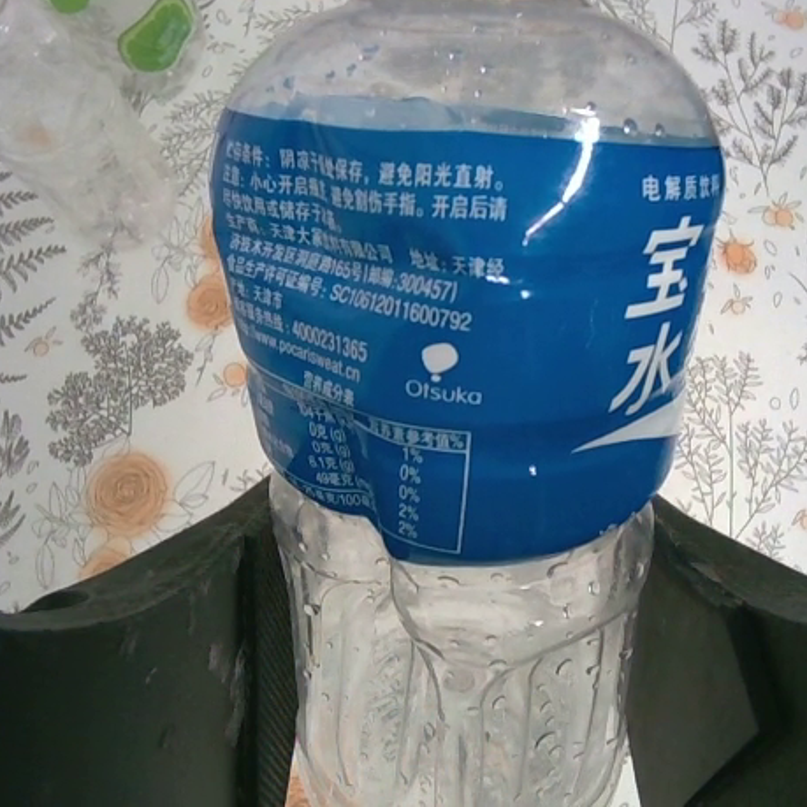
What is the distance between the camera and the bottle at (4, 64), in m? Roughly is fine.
0.26 m
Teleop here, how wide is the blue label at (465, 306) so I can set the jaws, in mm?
52 mm
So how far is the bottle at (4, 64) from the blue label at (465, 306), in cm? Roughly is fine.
28 cm
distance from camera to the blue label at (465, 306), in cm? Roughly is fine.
6 cm
